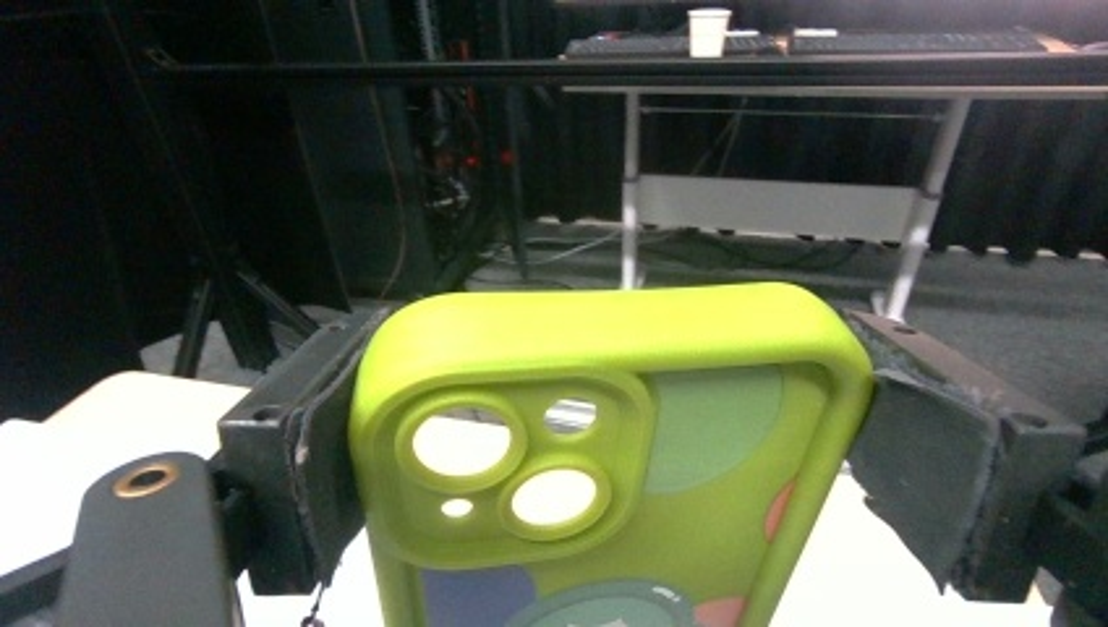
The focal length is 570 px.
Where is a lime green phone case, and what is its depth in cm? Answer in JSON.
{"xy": [602, 434], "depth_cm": 7.8}
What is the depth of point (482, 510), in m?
0.081
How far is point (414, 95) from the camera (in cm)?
177.9
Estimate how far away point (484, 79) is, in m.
1.006
